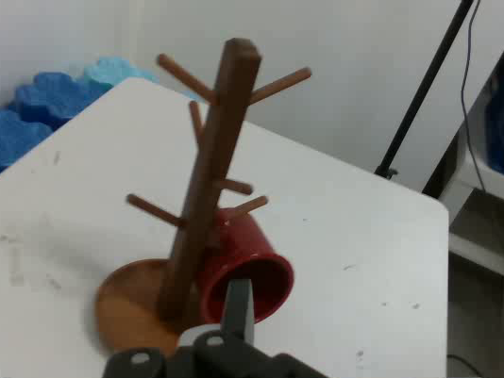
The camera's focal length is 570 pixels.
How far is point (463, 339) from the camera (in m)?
1.650
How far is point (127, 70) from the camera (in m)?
1.099
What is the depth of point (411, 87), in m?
1.290
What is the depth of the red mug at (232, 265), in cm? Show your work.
Real span ≈ 8.7 cm
Edges: (200, 265), (291, 265)
Span in pixels = 291 - 200 = 91 px
Distance from the camera = focal length · real span / span in pixels = 570 · 8.7 / 91 = 54.5 cm
